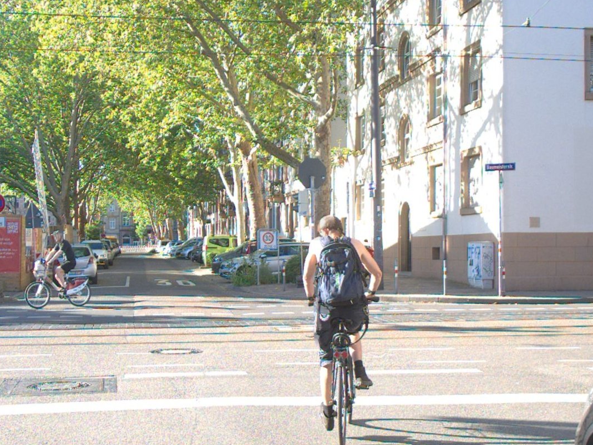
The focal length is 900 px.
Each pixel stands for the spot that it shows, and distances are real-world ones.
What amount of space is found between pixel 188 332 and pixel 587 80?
53.9 feet

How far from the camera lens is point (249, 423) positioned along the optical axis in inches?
309

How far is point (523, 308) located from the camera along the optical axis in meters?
22.0

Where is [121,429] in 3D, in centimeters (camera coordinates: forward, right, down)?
(762, -151, 170)

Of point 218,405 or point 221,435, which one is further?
point 218,405

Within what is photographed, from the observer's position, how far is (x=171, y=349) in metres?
13.4

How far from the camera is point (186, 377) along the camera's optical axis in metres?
10.6

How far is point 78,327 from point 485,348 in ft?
27.1

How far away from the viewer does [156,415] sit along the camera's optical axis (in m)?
8.29

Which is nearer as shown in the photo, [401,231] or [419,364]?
[419,364]

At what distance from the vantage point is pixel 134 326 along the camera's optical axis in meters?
17.9

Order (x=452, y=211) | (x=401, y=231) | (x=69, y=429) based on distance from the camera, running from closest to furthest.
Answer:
1. (x=69, y=429)
2. (x=452, y=211)
3. (x=401, y=231)

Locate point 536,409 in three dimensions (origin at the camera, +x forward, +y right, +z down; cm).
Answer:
(884, 233, 174)

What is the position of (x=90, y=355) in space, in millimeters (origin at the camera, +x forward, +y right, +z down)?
(12572, -2927, 1806)

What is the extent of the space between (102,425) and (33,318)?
12.5m

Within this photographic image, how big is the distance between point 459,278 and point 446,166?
3.88 meters

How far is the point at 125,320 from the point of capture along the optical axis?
761 inches

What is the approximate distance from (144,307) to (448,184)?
12903 mm

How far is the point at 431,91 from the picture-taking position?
33.4 m

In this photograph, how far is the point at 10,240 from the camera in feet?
98.1

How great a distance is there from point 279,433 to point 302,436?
0.84ft

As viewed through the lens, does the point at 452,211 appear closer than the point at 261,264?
Yes

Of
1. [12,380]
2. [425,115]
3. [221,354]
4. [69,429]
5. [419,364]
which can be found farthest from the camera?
[425,115]
